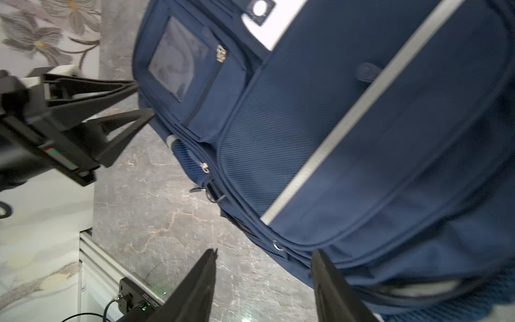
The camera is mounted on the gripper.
Is the gaping zipper seen at [220, 50] farther than 10 centimeters from the gripper's fingertips by straight-line distance? Return a boolean. true
Does the navy backpack seen at [344, 139] show up to the left of the hand in the frame? Return a boolean. false
The gaping zipper seen at [220, 50] stays where it is. Does the navy backpack seen at [344, 139] need to move up or down in the image to get there? up
